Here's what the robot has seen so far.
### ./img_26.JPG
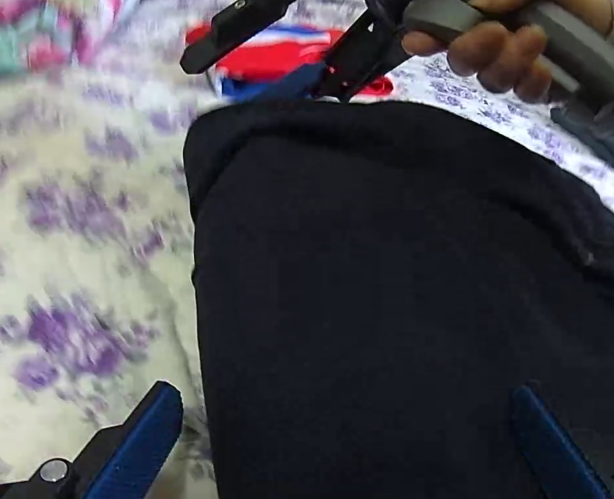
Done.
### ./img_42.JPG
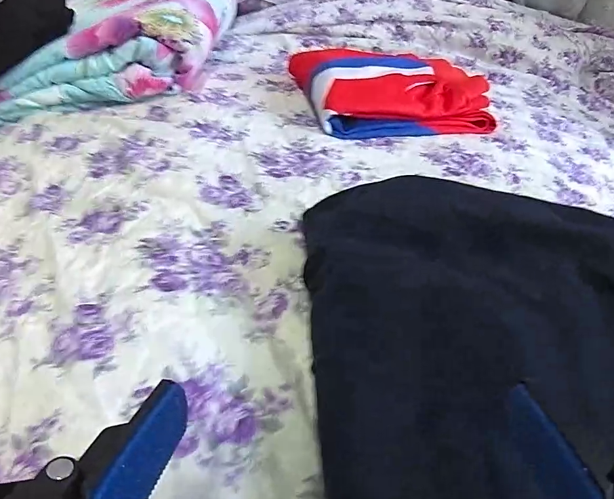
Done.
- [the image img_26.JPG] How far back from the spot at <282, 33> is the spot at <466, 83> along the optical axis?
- About 19.2 centimeters further away.
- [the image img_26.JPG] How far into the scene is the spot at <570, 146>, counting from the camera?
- 54.2 centimeters or so.
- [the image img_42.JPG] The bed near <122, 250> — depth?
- 27.5 centimeters or so.
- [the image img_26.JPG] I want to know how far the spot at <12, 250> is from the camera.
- 17.9 centimeters from the camera.
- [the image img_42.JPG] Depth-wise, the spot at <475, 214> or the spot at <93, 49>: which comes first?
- The spot at <475, 214> is the nearer one.
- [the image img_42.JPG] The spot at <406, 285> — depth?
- 22.1 centimeters.
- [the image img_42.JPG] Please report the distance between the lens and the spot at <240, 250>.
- Maybe 28.0 centimeters.
